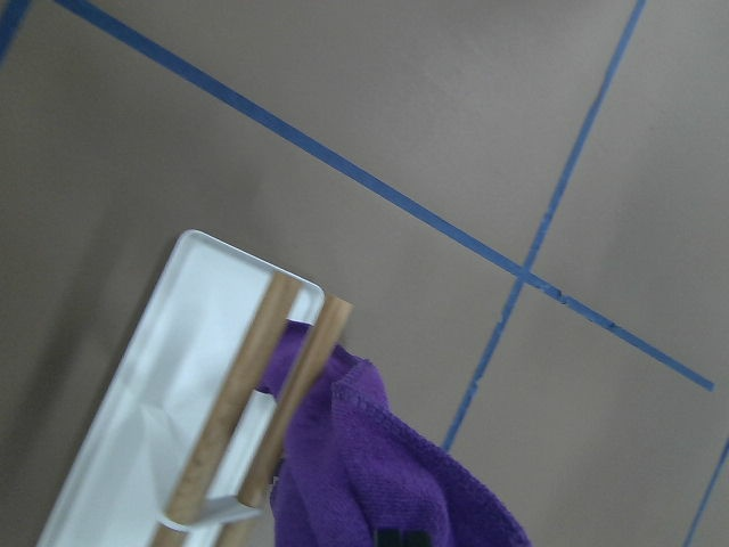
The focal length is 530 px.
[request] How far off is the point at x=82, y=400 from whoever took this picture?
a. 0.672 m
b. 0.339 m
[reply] b. 0.339 m
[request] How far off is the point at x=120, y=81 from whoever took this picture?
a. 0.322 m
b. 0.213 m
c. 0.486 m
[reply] a. 0.322 m
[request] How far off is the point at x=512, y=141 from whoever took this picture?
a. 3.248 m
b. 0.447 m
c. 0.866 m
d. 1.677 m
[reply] b. 0.447 m
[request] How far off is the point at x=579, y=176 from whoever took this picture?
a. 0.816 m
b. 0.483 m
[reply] b. 0.483 m
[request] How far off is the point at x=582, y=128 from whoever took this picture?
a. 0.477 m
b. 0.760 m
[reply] a. 0.477 m
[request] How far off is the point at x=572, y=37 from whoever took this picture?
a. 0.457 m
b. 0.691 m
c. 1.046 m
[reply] a. 0.457 m
